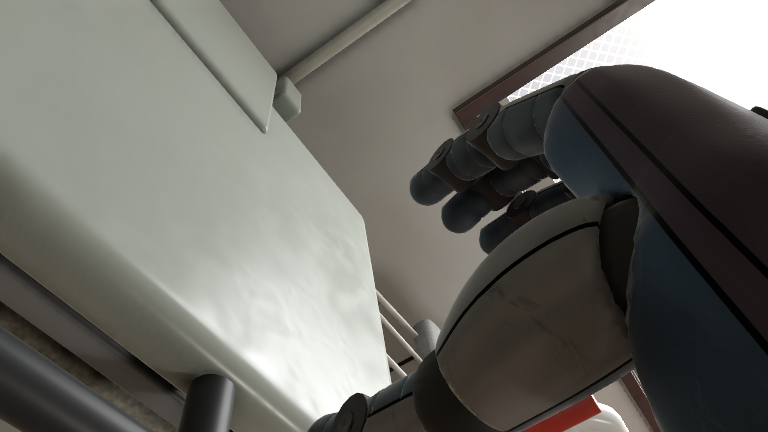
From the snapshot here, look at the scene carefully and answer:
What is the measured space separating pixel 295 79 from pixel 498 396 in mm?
608

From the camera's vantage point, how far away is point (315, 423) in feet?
0.427

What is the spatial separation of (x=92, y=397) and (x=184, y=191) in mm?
132

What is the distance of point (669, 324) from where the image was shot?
61mm

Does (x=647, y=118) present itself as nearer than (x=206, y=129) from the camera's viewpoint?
Yes

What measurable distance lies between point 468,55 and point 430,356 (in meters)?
0.626

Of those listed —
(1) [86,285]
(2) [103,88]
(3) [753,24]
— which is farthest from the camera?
(3) [753,24]

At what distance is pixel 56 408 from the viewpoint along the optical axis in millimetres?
166

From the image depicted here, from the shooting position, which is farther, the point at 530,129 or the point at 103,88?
the point at 103,88

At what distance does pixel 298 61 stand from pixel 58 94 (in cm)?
44.0

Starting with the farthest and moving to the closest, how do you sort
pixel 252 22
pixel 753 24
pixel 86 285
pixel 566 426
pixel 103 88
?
pixel 753 24
pixel 252 22
pixel 566 426
pixel 103 88
pixel 86 285

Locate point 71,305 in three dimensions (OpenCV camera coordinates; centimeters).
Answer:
(-12.1, 3.5, 21.8)

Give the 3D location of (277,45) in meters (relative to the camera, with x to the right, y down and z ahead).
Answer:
(-0.122, -0.196, 0.646)

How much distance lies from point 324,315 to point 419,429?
0.268 meters

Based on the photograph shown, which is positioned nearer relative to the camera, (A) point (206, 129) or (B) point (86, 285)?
(B) point (86, 285)

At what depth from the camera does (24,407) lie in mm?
161

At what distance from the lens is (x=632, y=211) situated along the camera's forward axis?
74 millimetres

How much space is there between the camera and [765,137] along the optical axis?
6.8cm

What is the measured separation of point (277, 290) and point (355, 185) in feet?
1.428

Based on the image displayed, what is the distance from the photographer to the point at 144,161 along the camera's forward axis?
0.270 meters

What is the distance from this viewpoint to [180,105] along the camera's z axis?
0.344 meters

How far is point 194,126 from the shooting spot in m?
0.345

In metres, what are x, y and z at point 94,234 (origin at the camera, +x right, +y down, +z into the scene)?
(-0.109, 0.007, 0.212)
